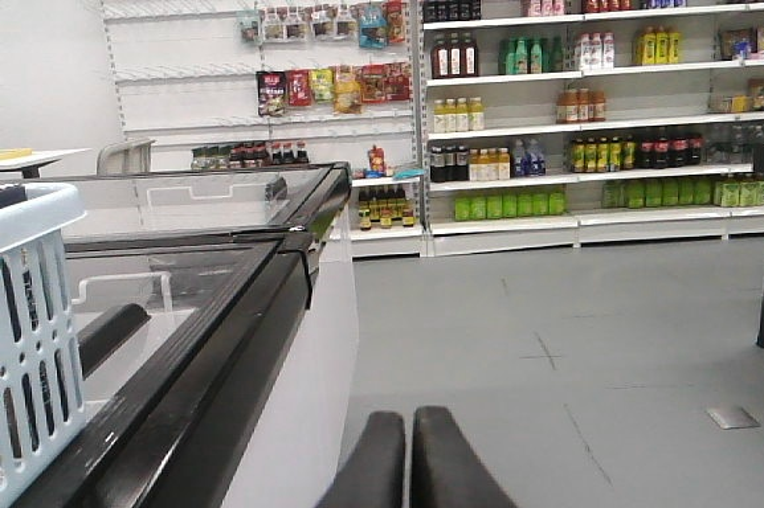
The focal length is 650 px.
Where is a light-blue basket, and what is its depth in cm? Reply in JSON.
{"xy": [32, 338], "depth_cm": 35.0}
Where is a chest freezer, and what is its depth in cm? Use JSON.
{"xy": [197, 330], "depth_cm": 57.8}
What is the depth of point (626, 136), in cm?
406.9
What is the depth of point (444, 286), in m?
3.44
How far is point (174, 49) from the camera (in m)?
4.00
